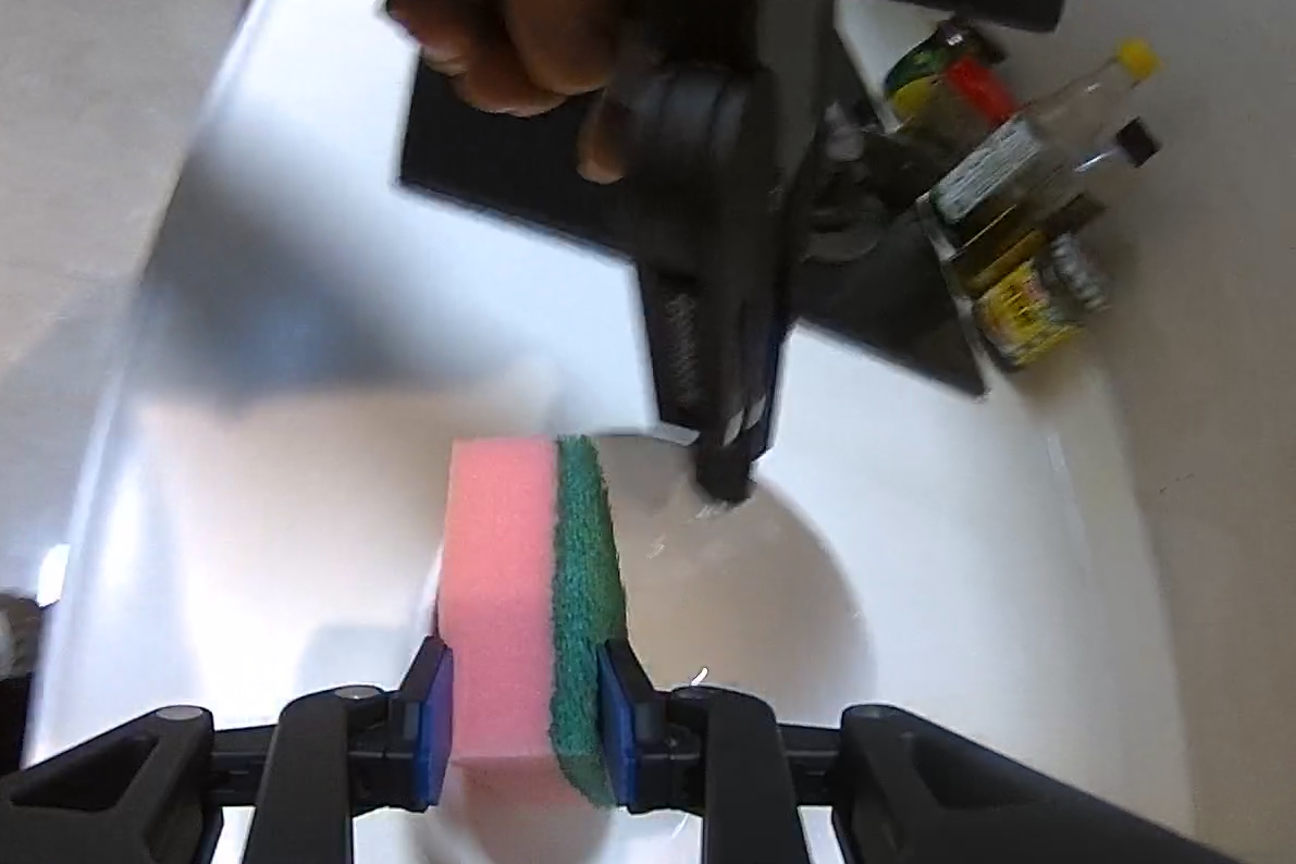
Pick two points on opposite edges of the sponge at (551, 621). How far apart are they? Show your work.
True size ≈ 3.5 cm
Endpoints: (439, 621), (625, 621)
Size in pixels = 625 - 439 = 186 px
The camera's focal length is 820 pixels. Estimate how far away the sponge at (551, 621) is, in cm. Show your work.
Distance = focal length * true size / size in pixels = 820 * 3.5 / 186 = 15.4 cm
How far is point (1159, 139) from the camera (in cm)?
45.8
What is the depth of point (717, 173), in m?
0.137
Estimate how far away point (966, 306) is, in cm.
54.6
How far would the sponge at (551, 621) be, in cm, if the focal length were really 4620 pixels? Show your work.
Distance = focal length * true size / size in pixels = 4620 * 3.5 / 186 = 86.9 cm
